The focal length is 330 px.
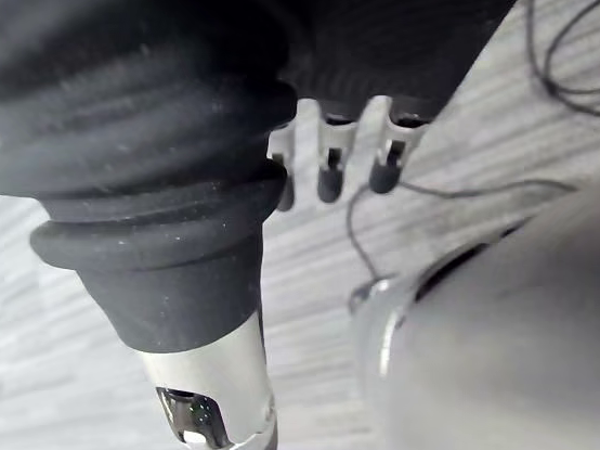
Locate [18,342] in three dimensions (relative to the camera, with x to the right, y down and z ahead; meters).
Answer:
(-0.774, 0.323, 0.891)

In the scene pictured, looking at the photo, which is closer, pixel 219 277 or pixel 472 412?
pixel 219 277

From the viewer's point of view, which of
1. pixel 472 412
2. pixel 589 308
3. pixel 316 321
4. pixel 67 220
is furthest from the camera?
pixel 316 321

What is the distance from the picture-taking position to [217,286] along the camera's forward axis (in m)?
0.066

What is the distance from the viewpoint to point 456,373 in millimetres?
149

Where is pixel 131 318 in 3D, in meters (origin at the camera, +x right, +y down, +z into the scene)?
(-0.034, 0.019, 0.065)

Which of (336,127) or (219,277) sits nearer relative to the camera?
(219,277)

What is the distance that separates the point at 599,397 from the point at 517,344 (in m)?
0.031

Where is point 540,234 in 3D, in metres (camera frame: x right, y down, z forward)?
(0.113, 0.005, 0.151)

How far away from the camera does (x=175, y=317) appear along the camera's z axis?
65 millimetres

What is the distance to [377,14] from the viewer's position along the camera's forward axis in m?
0.062

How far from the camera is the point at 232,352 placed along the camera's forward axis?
7.5cm

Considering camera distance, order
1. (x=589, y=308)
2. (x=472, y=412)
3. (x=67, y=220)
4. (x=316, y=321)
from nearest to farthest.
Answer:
(x=67, y=220)
(x=589, y=308)
(x=472, y=412)
(x=316, y=321)

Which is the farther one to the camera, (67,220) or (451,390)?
(451,390)

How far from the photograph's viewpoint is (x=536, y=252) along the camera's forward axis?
143 mm

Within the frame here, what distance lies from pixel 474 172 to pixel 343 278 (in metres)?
0.257

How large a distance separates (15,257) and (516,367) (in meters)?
1.182

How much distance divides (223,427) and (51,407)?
105.9 cm

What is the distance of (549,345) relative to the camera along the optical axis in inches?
4.45

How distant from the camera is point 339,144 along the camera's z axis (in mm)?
173

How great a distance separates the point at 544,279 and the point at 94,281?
153 millimetres

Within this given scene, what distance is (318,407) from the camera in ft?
1.773

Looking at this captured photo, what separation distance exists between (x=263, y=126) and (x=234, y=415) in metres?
0.067
